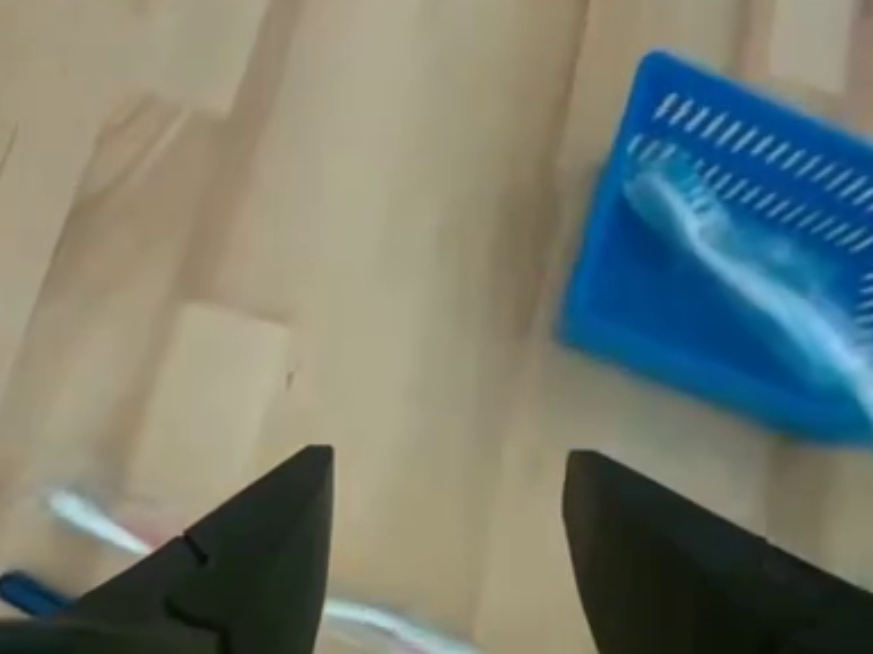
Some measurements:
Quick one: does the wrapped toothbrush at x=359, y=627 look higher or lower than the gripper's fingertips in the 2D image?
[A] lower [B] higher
A
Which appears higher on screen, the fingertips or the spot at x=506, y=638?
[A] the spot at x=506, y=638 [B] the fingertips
B
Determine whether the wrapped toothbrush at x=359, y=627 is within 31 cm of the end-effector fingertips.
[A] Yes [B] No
A
